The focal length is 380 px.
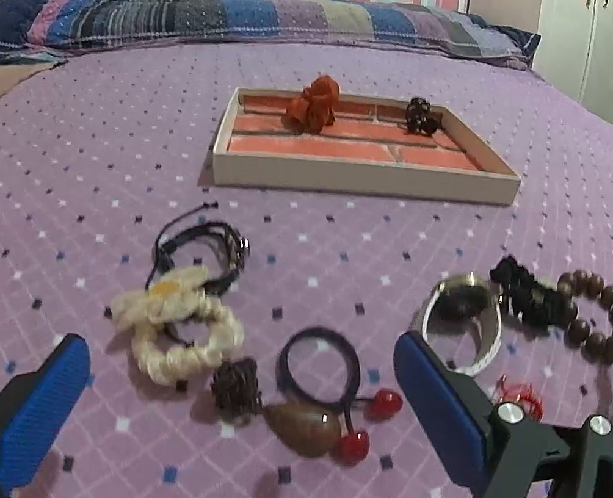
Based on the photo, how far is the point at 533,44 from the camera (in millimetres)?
1234

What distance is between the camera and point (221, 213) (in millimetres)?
312

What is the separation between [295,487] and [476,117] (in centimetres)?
69.0

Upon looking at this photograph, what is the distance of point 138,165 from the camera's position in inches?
14.43

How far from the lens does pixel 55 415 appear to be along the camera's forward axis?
0.074 m

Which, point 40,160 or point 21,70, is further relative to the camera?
point 21,70

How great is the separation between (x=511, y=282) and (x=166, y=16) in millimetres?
1185

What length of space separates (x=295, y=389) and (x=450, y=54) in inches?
54.99

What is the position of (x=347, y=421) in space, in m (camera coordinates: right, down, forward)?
(0.023, 0.087, 0.177)

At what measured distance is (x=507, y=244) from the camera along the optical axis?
32.4 cm

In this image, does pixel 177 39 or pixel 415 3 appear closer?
pixel 177 39

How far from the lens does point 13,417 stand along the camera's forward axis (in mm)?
57

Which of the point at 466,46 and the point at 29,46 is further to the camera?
the point at 466,46

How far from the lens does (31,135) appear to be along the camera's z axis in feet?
1.371

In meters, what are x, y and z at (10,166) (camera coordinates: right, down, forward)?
(-0.355, -0.098, 0.344)

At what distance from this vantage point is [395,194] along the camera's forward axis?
1.198ft

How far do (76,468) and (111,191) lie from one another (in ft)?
0.856

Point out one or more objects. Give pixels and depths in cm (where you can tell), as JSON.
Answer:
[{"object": "orange scrunchie", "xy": [315, 102], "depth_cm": 45.3}, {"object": "thin red string", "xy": [520, 392]}, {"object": "cream scrunchie", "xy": [178, 331], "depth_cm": 21.2}, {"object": "striped pillow", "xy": [239, 13], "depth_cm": 100.6}, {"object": "brown pendant", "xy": [303, 428], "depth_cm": 17.0}, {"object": "brick-patterned tray", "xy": [361, 181], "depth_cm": 35.5}]
